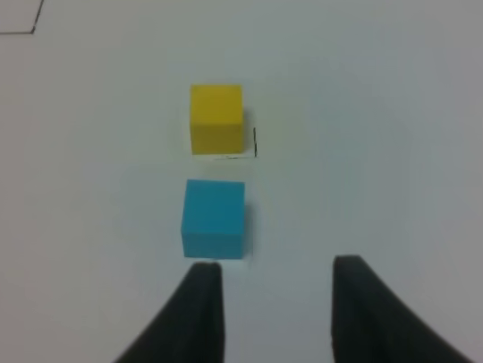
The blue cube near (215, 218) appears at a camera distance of 36.4 centimeters.
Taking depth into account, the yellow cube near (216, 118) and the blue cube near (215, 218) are 8.5 centimeters apart.
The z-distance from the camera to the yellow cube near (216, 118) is 41.3 centimeters.
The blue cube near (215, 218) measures 4.2 centimeters across.
